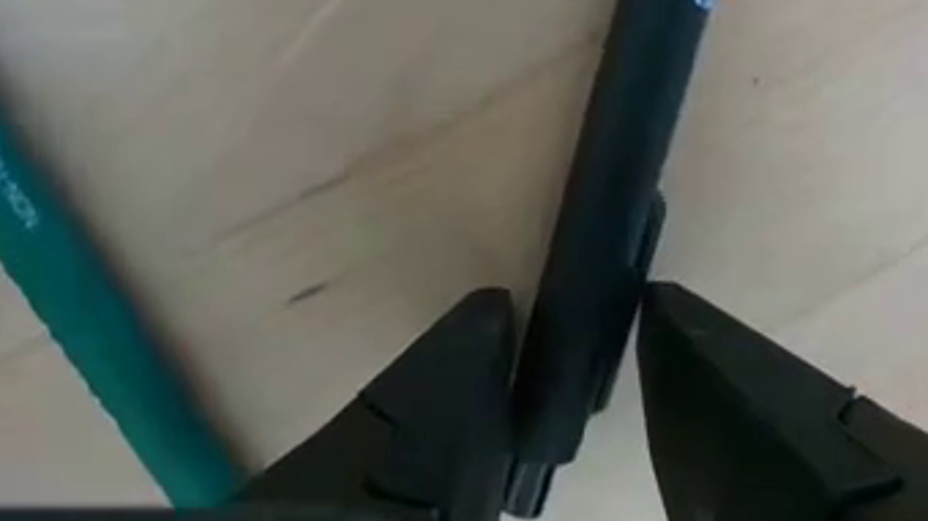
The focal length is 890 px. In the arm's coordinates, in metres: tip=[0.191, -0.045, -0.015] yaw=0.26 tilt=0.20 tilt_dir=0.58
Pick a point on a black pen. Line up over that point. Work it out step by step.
Black pen: at (612, 205)
Where the gripper would land: (564, 333)
Error right in the image: about 0.003 m
Error up in the image: about 0.019 m
Image right, in the arm's axes = (cos(yaw), sin(yaw)) = (cos(0.26), sin(0.26)) = (0.966, 0.257)
Image up, in the arm's axes = (-sin(yaw), cos(yaw)) = (-0.257, 0.966)
Move = error right * image right + error up * image up = 0.003 * (0.966, 0.257) + 0.019 * (-0.257, 0.966) = (-0.002, 0.019) m
New position = tip + move = (0.191, -0.045) + (-0.002, 0.019) = (0.189, -0.026) m
Length of the move = sqrt((-0.002)^2 + 0.019^2) = 0.019 m
Lined up already (within 0.02 m)? 0.019 < 0.02, so yes
